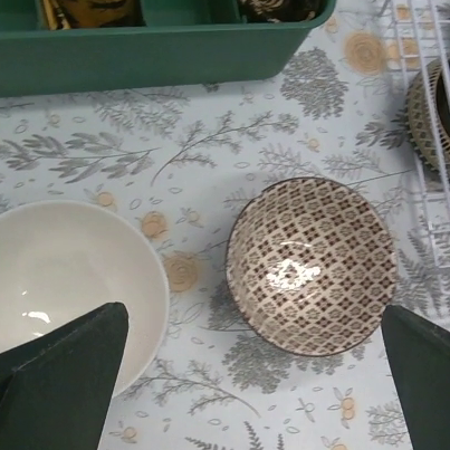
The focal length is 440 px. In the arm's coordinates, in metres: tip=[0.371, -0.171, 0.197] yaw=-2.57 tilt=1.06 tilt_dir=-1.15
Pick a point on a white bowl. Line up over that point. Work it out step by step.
White bowl: at (51, 260)
Spot straight below the gripper: (192, 325)
Error right in the picture ≈ -0.097 m
Error up in the picture ≈ 0.042 m
Picture right, in the arm's axes = (cos(yaw), sin(yaw)) = (cos(-2.57), sin(-2.57)) = (-0.841, -0.541)
Picture up, in the arm's axes = (-sin(yaw), cos(yaw)) = (0.541, -0.841)
Move = error right * picture right + error up * picture up = -0.097 * (-0.841, -0.541) + 0.042 * (0.541, -0.841) = (0.104, 0.017) m
New position = tip + move = (0.371, -0.171) + (0.104, 0.017) = (0.475, -0.154) m
Distance to move = sqrt(0.104^2 + 0.017^2) = 0.105 m
Already lined up (within 0.02 m)? 0.105 >= 0.02, so no
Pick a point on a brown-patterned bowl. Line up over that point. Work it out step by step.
Brown-patterned bowl: at (309, 249)
Spot straight below the gripper: (192, 325)
Error right in the picture ≈ 0.086 m
Error up in the picture ≈ 0.058 m
Picture right, in the arm's axes = (cos(yaw), sin(yaw)) = (cos(-2.57), sin(-2.57)) = (-0.841, -0.541)
Picture up, in the arm's axes = (-sin(yaw), cos(yaw)) = (0.541, -0.841)
Move = error right * picture right + error up * picture up = 0.086 * (-0.841, -0.541) + 0.058 * (0.541, -0.841) = (-0.041, -0.095) m
New position = tip + move = (0.371, -0.171) + (-0.041, -0.095) = (0.330, -0.266) m
Distance to move = sqrt((-0.041)^2 + (-0.095)^2) = 0.103 m
Already lined up (within 0.02 m)? 0.103 >= 0.02, so no
